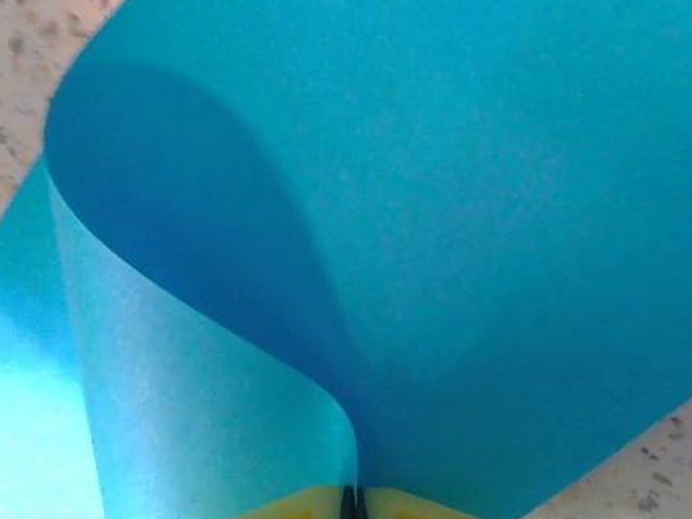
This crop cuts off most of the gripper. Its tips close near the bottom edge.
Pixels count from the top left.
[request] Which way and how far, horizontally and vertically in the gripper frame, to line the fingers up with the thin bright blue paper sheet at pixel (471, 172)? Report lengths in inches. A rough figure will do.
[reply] Right by 1 in / up by 2 in.
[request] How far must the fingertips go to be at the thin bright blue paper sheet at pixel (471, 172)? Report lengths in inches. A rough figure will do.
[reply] 2 in.
